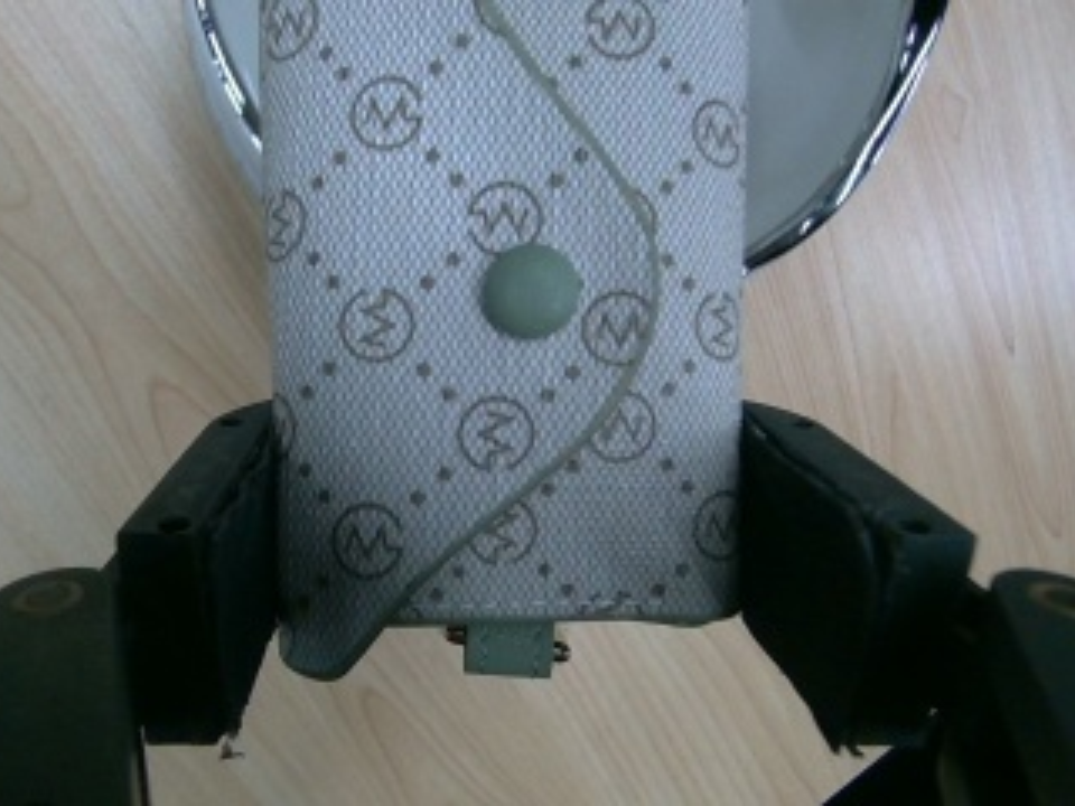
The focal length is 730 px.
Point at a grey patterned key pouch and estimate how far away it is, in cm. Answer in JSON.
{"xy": [502, 136], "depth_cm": 7.9}
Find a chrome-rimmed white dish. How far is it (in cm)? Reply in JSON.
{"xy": [841, 52], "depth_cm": 13.1}
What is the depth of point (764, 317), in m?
0.254
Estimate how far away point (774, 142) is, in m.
0.141
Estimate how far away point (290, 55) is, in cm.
7.9
